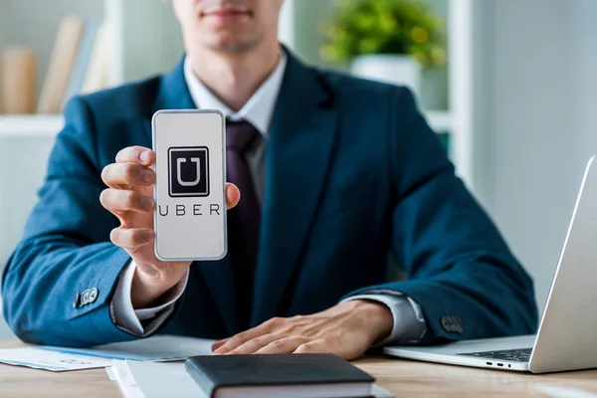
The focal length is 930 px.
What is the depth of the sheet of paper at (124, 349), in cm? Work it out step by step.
Edge pixels: (38, 347), (210, 347)
Physical size ~ 24.0 cm
Size in the image = 210 - 38 = 172 px
Distance from the camera = focal length * physical size / size in the image = 930 * 24.0 / 172 = 129.8 cm
